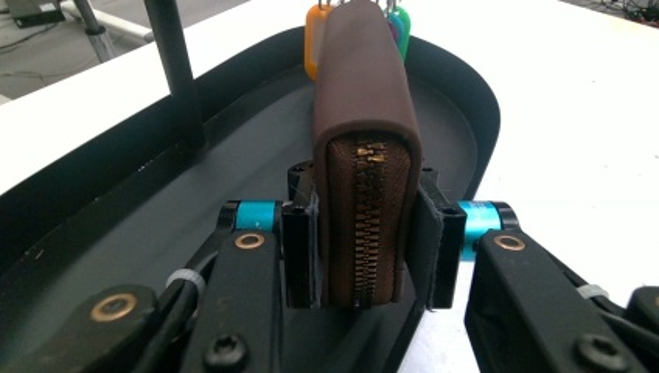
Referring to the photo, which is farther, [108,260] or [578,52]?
[578,52]

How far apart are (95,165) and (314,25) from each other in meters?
0.131

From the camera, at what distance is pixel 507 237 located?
0.073 metres

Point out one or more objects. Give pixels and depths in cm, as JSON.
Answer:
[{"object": "brown zip wallet", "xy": [366, 146], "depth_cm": 7.7}, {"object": "black oval tray", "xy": [117, 193], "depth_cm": 16.3}]

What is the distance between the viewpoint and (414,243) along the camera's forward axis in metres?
0.089

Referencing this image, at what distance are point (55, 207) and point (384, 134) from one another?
0.484 feet

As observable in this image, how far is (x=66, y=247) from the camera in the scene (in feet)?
0.474

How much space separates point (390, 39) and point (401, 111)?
1.50 inches

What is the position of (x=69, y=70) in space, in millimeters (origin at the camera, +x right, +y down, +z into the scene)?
(-1000, -445, 1283)

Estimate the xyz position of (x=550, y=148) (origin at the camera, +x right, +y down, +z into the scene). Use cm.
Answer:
(14.3, -2.5, 21.7)

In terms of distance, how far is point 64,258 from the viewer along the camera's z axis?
142mm

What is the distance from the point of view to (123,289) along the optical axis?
2.28 inches

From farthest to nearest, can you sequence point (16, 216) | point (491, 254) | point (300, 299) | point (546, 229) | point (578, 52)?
point (578, 52) → point (546, 229) → point (16, 216) → point (300, 299) → point (491, 254)

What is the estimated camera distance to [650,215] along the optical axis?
0.614 ft

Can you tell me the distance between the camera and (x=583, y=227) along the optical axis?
6.99 inches

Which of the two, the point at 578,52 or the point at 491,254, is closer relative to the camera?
the point at 491,254

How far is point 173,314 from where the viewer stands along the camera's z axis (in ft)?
0.197

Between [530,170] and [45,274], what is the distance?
0.251 metres
